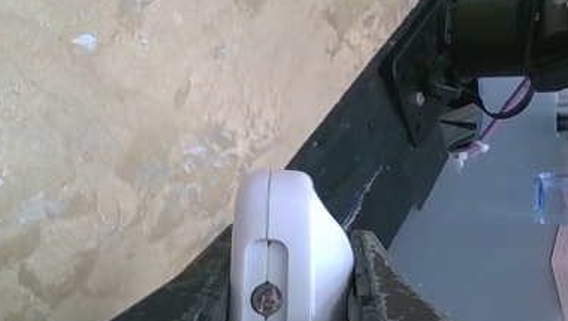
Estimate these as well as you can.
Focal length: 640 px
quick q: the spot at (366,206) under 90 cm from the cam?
Yes.

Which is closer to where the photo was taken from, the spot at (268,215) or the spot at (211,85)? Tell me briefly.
the spot at (268,215)

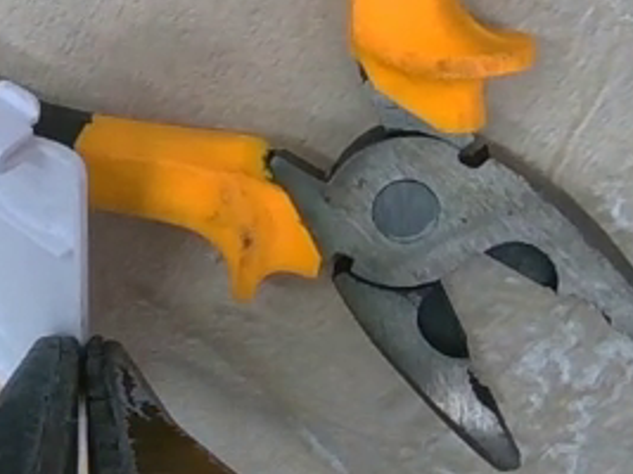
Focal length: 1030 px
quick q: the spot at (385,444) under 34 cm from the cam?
Yes.

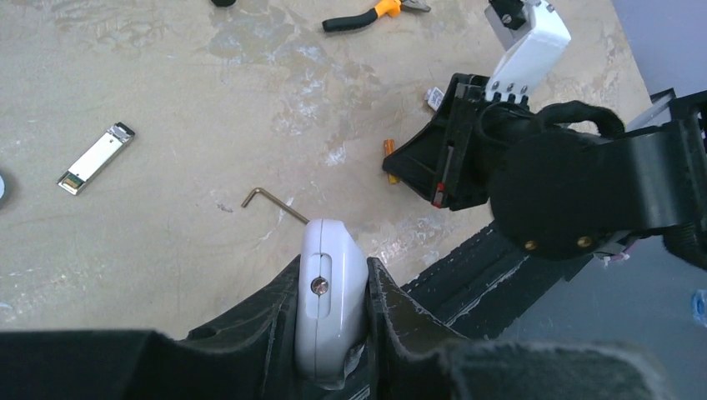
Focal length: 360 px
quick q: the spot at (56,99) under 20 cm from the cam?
No.

